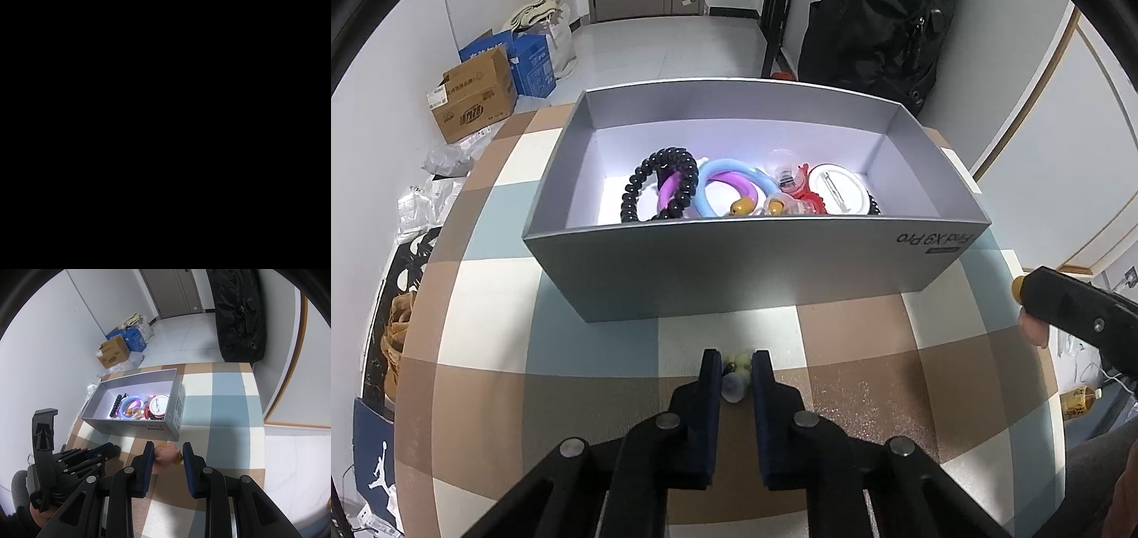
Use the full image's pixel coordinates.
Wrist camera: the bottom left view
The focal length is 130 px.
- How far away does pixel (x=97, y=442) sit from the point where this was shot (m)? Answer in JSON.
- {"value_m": 0.243}
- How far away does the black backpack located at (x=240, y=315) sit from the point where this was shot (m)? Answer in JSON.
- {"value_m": 0.236}
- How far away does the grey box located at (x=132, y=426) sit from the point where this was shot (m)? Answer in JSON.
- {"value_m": 0.176}
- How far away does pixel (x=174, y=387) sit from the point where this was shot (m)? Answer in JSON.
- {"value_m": 0.178}
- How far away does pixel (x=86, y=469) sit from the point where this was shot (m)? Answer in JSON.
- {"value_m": 0.132}
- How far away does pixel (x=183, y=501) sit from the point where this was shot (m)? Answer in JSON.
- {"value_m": 0.139}
